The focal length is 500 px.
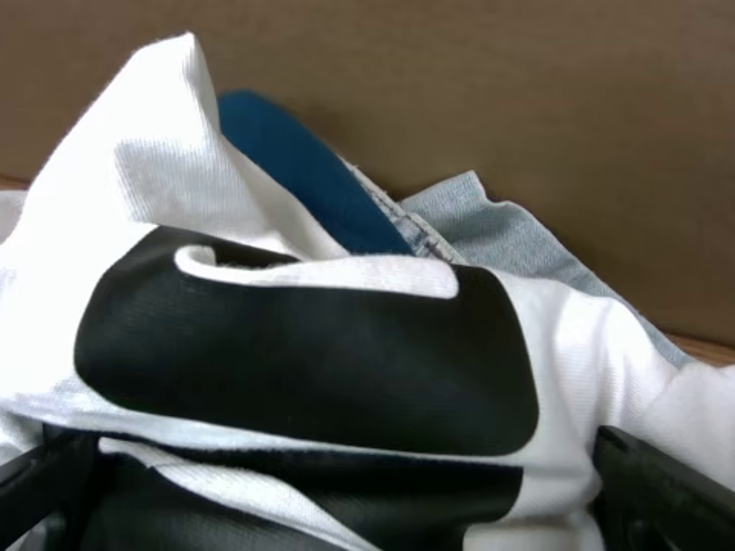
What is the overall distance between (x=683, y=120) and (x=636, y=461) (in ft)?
0.278

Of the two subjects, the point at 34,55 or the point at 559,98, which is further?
the point at 34,55

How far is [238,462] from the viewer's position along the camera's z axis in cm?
7.7

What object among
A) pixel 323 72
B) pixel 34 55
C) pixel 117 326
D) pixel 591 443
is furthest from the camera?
pixel 34 55

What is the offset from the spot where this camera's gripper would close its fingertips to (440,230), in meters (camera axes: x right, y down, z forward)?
(0.029, -0.049, 0.073)

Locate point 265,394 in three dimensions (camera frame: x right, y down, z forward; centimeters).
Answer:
(-1.5, 1.8, 7.4)

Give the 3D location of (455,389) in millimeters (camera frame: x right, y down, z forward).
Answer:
(13, 17, 73)

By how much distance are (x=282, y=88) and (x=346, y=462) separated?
0.363 ft

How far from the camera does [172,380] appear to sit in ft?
0.238

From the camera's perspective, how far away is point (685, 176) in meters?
0.136

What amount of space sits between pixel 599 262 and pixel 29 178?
0.260 meters

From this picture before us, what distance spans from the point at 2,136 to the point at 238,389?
214mm

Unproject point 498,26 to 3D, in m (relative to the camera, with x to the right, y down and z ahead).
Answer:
(0.029, -0.056, 0.112)

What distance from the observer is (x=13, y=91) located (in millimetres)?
181

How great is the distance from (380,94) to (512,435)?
99mm

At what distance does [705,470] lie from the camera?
3.52 inches

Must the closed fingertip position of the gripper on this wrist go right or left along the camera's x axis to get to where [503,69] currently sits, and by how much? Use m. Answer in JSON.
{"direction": "right", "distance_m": 0.037}

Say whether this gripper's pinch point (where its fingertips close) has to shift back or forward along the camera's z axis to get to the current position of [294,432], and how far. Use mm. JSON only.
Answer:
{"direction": "back", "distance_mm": 21}

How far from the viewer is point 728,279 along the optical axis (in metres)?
0.169

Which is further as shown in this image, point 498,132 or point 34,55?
point 34,55

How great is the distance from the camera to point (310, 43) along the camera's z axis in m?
0.129

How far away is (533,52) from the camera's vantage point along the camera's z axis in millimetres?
116

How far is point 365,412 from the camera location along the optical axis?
0.074 m

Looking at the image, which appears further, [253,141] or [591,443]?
[253,141]

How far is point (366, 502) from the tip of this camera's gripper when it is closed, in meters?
0.020

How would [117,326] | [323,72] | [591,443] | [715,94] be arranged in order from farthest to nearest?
[323,72] → [715,94] → [591,443] → [117,326]

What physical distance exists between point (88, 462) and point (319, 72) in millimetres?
109
